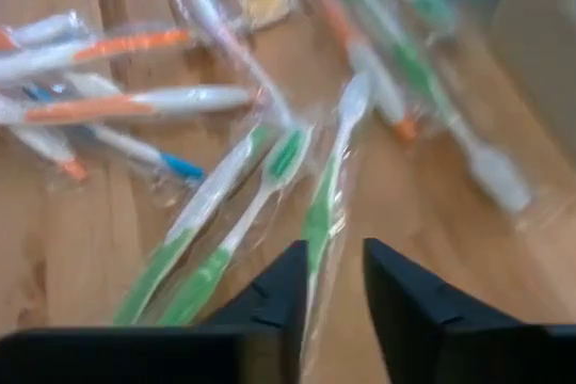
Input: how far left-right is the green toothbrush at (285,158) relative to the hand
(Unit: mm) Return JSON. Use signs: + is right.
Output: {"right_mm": -20}
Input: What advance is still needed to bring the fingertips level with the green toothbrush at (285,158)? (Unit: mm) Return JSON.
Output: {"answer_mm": 44}
